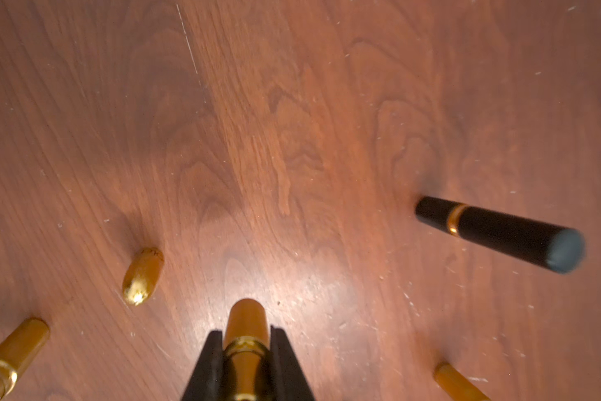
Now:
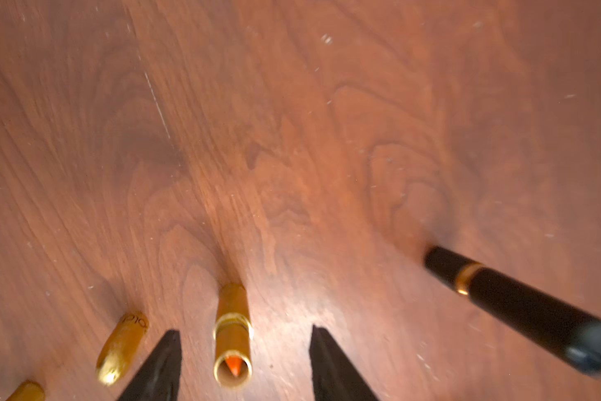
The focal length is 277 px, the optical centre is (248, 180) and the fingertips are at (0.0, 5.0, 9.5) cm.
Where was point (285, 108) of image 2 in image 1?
[308, 57]
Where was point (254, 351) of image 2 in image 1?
[264, 288]
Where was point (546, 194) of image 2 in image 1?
[514, 157]
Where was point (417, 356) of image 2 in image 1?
[404, 294]
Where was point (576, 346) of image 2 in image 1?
[551, 252]
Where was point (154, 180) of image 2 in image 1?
[179, 114]
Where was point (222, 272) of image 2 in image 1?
[239, 210]
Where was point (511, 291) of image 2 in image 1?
[496, 221]
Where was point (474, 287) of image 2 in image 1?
[462, 223]
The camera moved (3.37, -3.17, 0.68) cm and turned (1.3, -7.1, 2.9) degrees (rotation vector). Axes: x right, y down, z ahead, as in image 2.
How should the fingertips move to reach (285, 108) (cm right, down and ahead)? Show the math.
Same point in image 1: (308, 57)
Lens distortion: small
With the camera's turn undone = (308, 57) rotated by (-1.3, 7.1, -2.9) degrees = (338, 57)
Shift in x = 338 − 285 = 53 px
Pixels from centre = 338 − 248 = 90 px
Depth = (focal length × move right − pixels from centre × move ahead) / shift = (277 × 3.37 − 90 × 0.68) / 53 = (933.49 − 61.2) / 53 = 872.29 / 53 = 16.5 cm
Right of the camera ≈ 2.2 cm
Down from the camera ≈ -4.0 cm
From the fingertips = (right, down, depth) − fingertips = (2.2, -4.0, 16.5) − (0.0, 5.0, 9.5) = (2.2, -9.0, 7.0) cm
Between the fingers? no
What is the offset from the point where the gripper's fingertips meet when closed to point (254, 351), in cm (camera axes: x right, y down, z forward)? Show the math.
Same point in image 1: (264, 288)
Lens distortion: small
With the camera's turn undone = (264, 288) rotated by (-1.3, 7.1, -2.9) degrees = (305, 295)
Shift in y = 295 − 351 = -56 px
Pixels from centre = 295 − 180 = 115 px
Depth = (focal length × move down − pixels from centre × move ahead) / shift = (277 × (-3.17) − 115 × 0.68) / (-56) = (-878.09 − 78.2) / (-56) = -956.29 / (-56) = 17.1 cm
Right of the camera ≈ 0.4 cm
Down from the camera ≈ 9.8 cm
From the fingertips = (right, down, depth) − fingertips = (0.4, 9.8, 17.1) − (0.0, 5.0, 9.5) = (0.4, 4.8, 7.6) cm
Between the fingers? no
